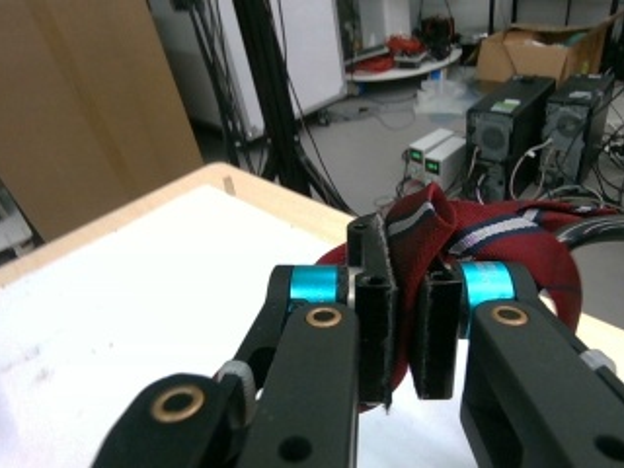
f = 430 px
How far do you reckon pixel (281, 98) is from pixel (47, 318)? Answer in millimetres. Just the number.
1050

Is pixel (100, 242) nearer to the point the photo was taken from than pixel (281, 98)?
yes

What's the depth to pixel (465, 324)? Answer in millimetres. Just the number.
82

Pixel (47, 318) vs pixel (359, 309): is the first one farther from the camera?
yes

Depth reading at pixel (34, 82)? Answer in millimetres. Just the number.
1565

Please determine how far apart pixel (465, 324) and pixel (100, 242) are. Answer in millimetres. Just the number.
535

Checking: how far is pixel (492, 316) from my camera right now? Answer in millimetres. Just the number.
68

